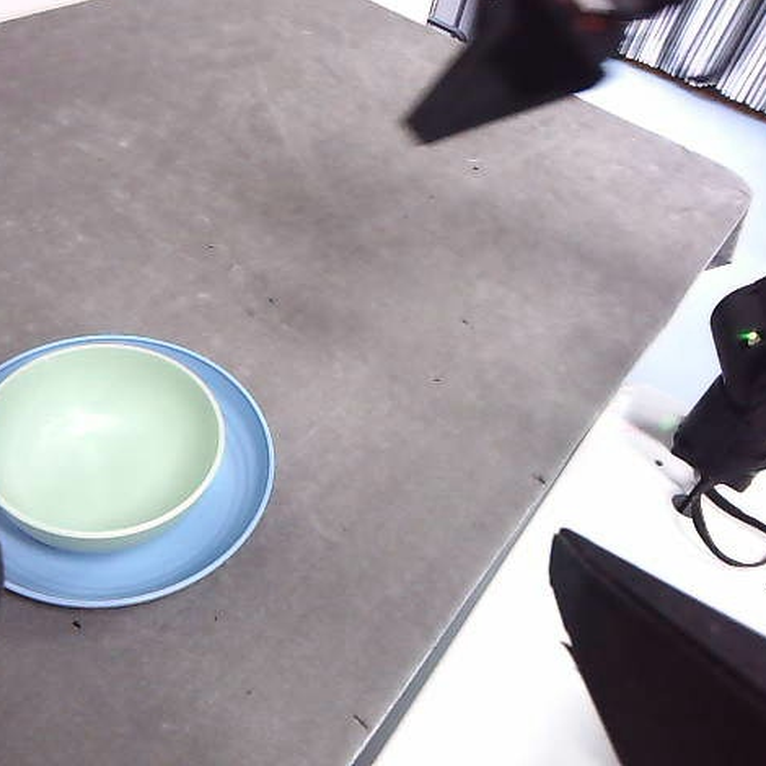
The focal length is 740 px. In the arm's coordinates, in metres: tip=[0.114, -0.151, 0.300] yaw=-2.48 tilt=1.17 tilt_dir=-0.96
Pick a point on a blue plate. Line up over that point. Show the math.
Blue plate: at (139, 574)
Spot straight below the gripper: below the image
Error right in the image ≈ -0.050 m
Error up in the image ≈ 0.158 m
Image right, in the arm's axes = (cos(yaw), sin(yaw)) = (cos(-2.48), sin(-2.48)) = (-0.789, -0.614)
Image up, in the arm's axes = (-sin(yaw), cos(yaw)) = (0.614, -0.789)
Move = error right · image right + error up · image up = -0.050 · (-0.789, -0.614) + 0.158 · (0.614, -0.789) = (0.136, -0.094) m
Goal = tip + move = (0.114, -0.151) + (0.136, -0.094) = (0.250, -0.245) m
Length of the move = √(0.136² + (-0.094)²) = 0.165 m
Lined up to begin with (within 0.02 m)? 0.165 ≥ 0.02, so no
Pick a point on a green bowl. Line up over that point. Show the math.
Green bowl: at (98, 440)
Spot straight below the gripper: below the image
Error right in the image ≈ -0.088 m
Error up in the image ≈ 0.250 m
Image right, in the arm's axes = (cos(yaw), sin(yaw)) = (cos(-2.48), sin(-2.48)) = (-0.789, -0.614)
Image up, in the arm's axes = (-sin(yaw), cos(yaw)) = (0.614, -0.789)
Move = error right · image right + error up · image up = -0.088 · (-0.789, -0.614) + 0.250 · (0.614, -0.789) = (0.223, -0.143) m
Goal = tip + move = (0.114, -0.151) + (0.223, -0.143) = (0.337, -0.294) m
Length of the move = √(0.223² + (-0.143)²) = 0.265 m
Lined up to begin with (within 0.02 m)? 0.265 ≥ 0.02, so no
